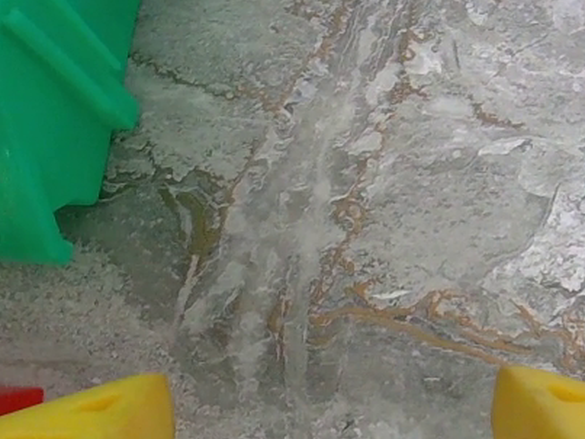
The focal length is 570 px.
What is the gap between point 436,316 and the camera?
0.165 m

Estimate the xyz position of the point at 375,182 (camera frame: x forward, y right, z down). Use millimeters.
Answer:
(180, 27, -12)

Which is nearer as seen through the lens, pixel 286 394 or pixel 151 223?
pixel 286 394

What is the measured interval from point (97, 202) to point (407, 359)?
11.6 cm

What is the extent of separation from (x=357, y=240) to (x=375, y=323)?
26 millimetres

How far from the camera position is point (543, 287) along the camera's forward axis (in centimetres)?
16.0

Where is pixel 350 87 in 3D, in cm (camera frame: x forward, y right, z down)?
(19.1, 2.0, -4.5)

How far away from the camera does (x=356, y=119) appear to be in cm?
18.7

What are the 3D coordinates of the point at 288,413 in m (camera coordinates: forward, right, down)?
(0.166, -0.001, 0.055)

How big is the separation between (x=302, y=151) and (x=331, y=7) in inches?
2.25

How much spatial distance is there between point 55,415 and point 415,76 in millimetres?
150

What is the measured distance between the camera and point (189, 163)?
0.196 metres

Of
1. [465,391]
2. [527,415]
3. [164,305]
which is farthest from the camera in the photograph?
[164,305]

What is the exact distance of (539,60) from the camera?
0.179 meters

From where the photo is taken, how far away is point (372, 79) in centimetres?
19.0

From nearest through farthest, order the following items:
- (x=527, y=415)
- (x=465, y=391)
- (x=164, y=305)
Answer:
(x=527, y=415)
(x=465, y=391)
(x=164, y=305)

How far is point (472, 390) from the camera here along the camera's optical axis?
157 millimetres

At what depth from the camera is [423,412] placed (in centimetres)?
15.8

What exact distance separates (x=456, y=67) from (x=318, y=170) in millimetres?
58

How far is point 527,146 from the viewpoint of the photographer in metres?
0.172

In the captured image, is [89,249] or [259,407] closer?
[259,407]

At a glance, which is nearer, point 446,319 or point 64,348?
point 446,319
